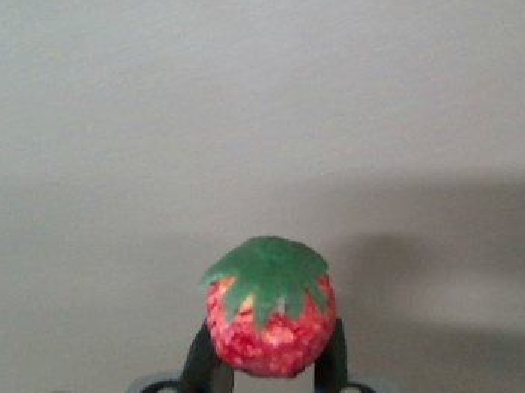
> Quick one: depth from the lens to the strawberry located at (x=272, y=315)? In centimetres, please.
13.7 centimetres
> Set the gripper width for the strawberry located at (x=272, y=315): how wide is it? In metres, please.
0.032 metres
